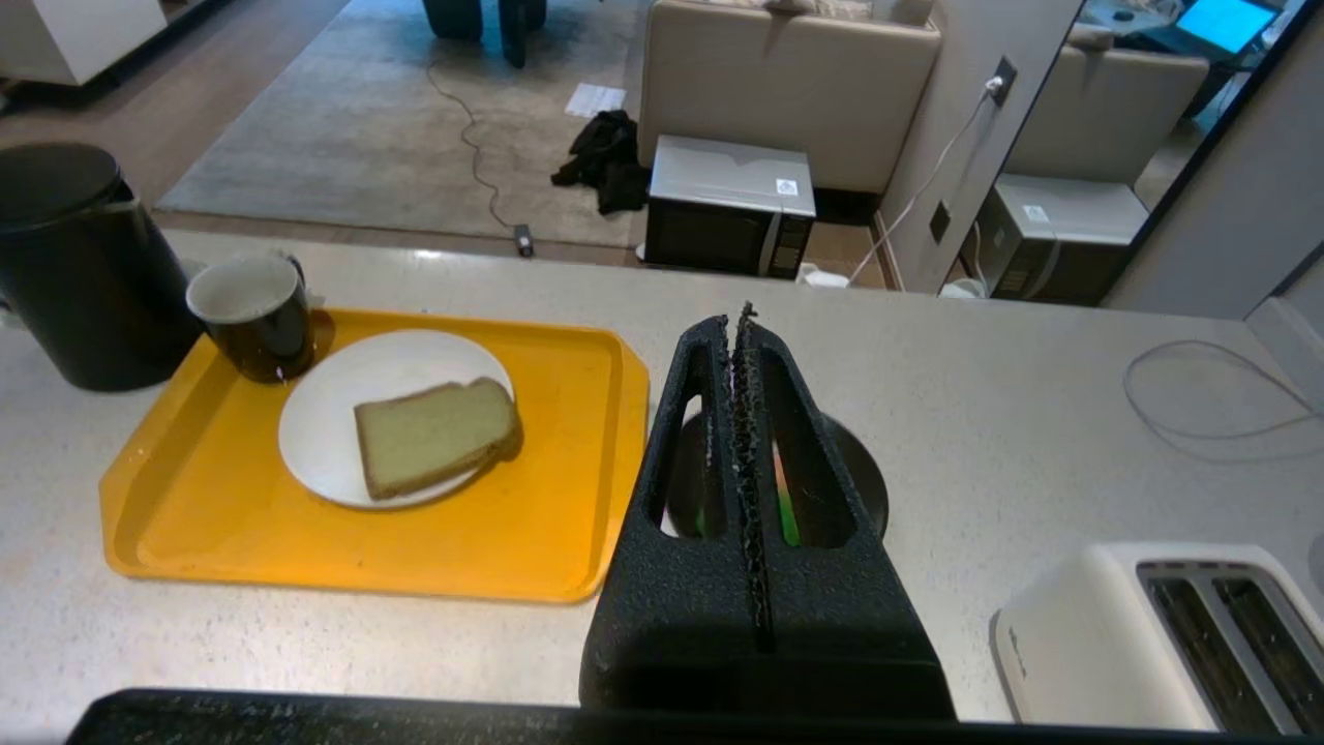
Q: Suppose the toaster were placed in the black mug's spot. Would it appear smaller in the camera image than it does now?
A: yes
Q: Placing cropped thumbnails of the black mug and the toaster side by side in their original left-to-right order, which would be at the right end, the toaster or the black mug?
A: the toaster
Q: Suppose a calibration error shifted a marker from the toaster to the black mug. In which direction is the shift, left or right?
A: left
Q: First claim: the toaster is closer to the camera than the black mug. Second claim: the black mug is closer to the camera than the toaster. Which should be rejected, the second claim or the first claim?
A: the second claim
